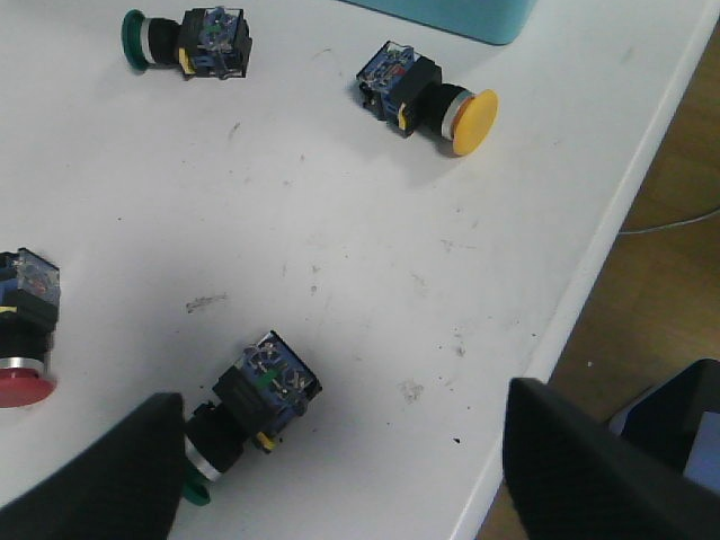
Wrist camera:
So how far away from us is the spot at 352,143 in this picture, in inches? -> Around 13.2 in.
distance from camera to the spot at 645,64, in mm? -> Around 328 mm.
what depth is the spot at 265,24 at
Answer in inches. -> Around 14.9 in.
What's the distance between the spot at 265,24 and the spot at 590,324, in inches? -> Around 34.6 in.
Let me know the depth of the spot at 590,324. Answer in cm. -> Around 104.8 cm.
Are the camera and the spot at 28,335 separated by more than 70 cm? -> No.
